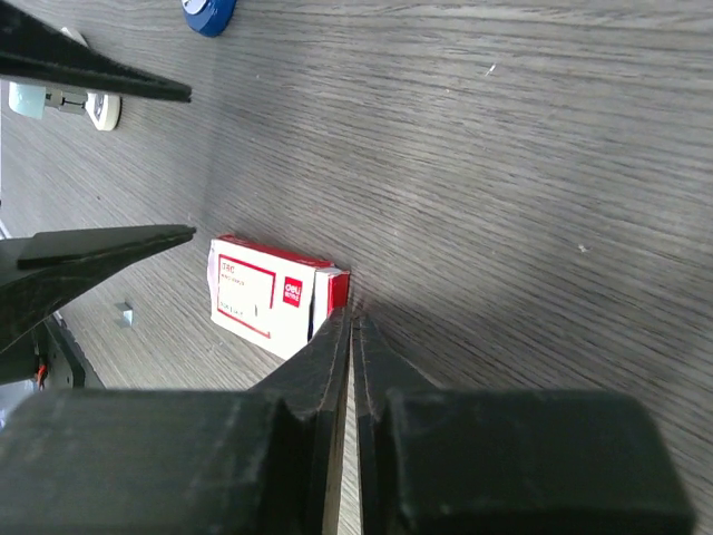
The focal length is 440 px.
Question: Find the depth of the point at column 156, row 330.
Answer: 10.5 inches

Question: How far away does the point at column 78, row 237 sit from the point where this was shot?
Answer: 7.1 inches

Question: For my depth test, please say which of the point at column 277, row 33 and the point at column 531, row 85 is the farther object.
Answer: the point at column 277, row 33

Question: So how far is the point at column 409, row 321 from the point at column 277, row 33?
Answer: 4.9 inches

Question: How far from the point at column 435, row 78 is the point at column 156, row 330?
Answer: 8.8 inches

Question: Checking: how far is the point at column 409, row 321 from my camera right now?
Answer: 5.5 inches

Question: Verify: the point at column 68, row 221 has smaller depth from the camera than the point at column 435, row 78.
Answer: no

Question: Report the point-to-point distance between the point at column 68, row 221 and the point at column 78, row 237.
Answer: 9.2 inches

